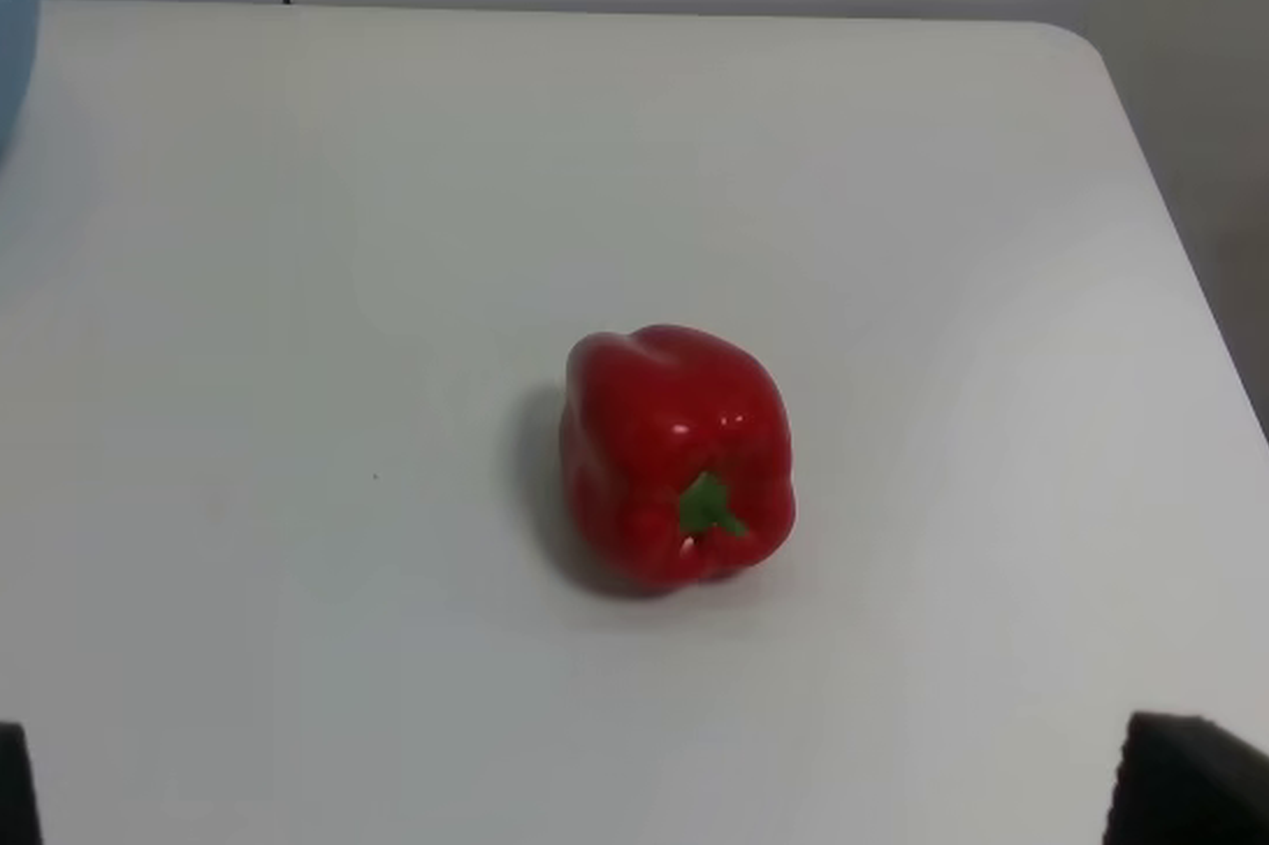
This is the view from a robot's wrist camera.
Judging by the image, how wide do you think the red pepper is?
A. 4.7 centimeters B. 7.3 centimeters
B

